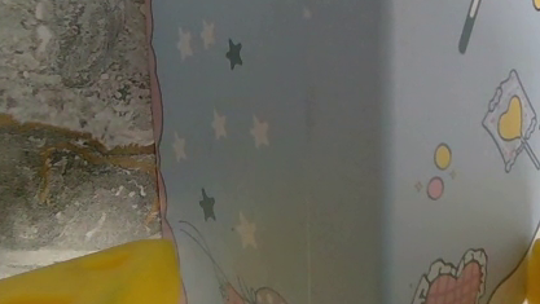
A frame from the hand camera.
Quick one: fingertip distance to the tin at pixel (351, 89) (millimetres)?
45 mm
